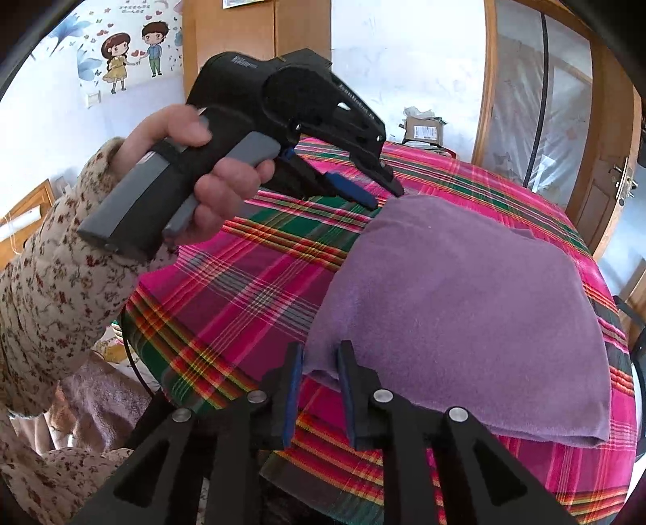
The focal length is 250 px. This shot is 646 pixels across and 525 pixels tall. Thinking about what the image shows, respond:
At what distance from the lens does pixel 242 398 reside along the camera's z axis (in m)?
0.074

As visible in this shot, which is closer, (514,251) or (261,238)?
(514,251)

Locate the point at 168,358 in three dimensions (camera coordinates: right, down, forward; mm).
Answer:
(-113, 55, 151)

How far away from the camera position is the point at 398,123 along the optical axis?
123.3 centimetres

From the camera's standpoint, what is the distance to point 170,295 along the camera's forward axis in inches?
7.69

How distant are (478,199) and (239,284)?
406 millimetres

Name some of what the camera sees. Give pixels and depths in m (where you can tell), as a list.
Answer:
- wooden door (606,170)
- folded purple garment (464,307): 0.122 m
- floral-print sleeve (45,283)

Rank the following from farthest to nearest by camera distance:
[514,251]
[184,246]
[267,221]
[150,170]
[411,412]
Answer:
[267,221]
[184,246]
[514,251]
[150,170]
[411,412]

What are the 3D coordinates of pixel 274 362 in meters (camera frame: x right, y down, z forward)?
(-0.031, 0.052, 0.154)

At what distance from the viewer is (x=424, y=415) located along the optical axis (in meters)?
0.066

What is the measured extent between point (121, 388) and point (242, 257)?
431mm

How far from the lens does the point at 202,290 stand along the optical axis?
0.200 meters

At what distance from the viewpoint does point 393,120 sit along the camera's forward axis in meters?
1.236

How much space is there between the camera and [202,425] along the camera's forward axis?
0.202 ft

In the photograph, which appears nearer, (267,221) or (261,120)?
(261,120)

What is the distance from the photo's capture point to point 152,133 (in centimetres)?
9.2

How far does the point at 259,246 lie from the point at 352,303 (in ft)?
0.475

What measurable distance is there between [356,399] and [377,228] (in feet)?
0.438
